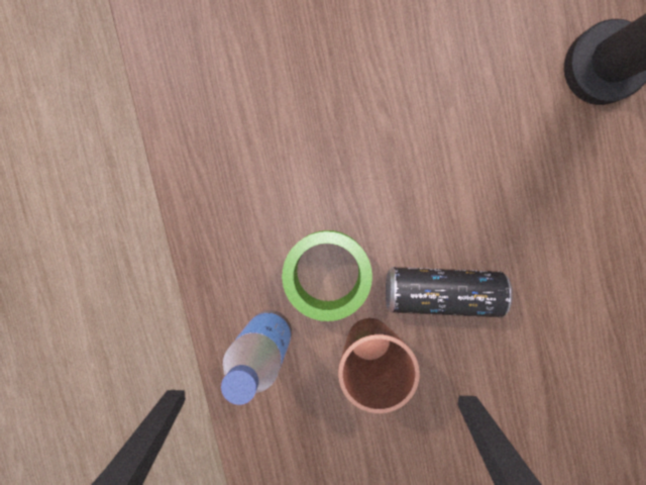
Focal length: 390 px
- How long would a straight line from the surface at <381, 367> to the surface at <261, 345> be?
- 163mm
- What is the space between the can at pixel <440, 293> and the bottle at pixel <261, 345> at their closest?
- 120mm
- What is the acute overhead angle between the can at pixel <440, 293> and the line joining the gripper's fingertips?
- 1°
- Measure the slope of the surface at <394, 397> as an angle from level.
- 85°
